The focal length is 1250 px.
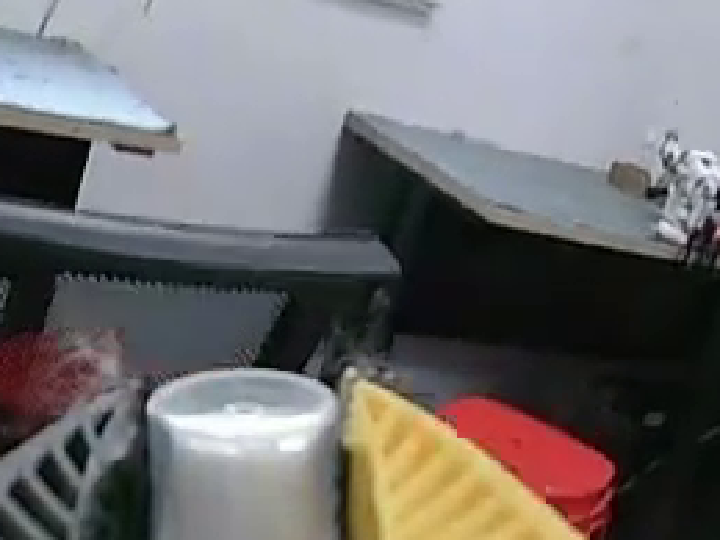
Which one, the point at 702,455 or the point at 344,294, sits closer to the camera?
the point at 344,294

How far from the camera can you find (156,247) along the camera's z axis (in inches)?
21.49

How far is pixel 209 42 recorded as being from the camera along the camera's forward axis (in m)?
2.321

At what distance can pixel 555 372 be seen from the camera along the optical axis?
2815 millimetres

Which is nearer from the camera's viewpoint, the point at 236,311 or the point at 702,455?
the point at 236,311

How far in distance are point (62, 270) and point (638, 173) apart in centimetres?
232.7

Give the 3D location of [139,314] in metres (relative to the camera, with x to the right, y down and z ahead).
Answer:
(-0.106, 0.021, 0.599)

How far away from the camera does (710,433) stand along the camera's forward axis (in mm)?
2620

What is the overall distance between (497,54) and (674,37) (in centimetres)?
47.8

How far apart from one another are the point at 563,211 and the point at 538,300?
496 millimetres

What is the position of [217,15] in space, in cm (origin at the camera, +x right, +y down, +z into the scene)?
(-26.8, -47.9, 231.1)

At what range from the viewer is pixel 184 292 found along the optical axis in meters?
0.598

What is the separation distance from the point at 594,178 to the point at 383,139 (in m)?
0.562

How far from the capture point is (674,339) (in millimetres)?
2914

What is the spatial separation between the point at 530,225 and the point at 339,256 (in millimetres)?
1561

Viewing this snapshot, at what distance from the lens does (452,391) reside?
107.33 inches

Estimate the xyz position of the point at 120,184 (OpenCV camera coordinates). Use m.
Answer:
(-0.452, -0.161, 2.335)

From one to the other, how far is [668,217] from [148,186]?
3.254 feet

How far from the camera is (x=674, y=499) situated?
243.7cm

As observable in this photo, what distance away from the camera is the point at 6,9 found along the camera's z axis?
6.985ft
